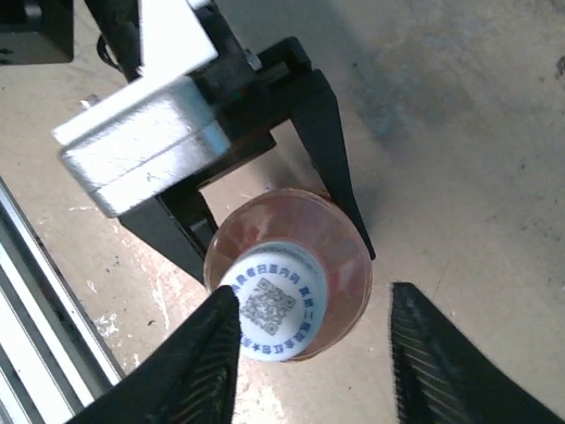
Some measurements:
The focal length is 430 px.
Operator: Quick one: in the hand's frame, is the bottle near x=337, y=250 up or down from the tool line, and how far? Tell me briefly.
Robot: Shift 2.9 centimeters down.
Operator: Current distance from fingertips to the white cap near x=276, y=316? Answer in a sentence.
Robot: Right now, the white cap near x=276, y=316 is 2.9 centimeters from the gripper tips.
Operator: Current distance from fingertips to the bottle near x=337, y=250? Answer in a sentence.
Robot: Right now, the bottle near x=337, y=250 is 6.3 centimeters from the gripper tips.
